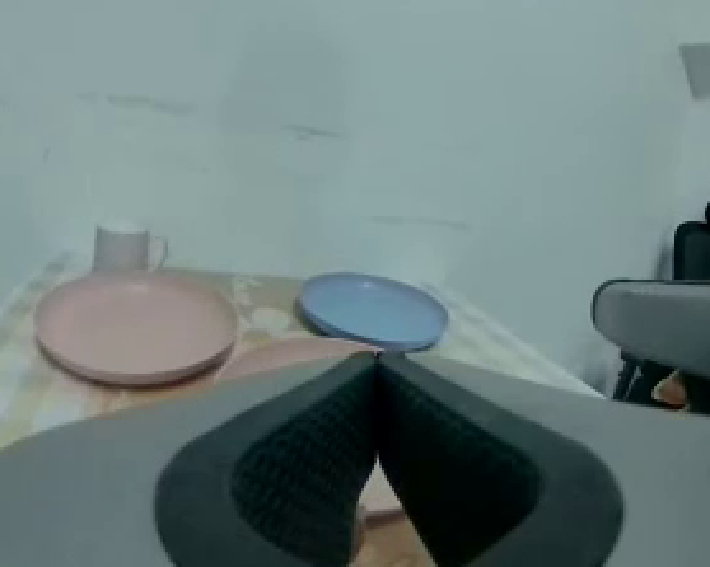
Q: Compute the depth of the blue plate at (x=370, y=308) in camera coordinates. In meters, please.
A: 0.695
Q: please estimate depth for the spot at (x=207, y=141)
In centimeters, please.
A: 61.4
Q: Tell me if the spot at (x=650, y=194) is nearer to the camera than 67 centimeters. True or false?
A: false
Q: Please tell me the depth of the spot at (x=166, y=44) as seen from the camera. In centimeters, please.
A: 52.5
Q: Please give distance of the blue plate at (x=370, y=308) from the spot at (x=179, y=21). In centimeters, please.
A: 60.8
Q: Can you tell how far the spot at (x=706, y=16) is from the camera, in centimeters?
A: 94.8
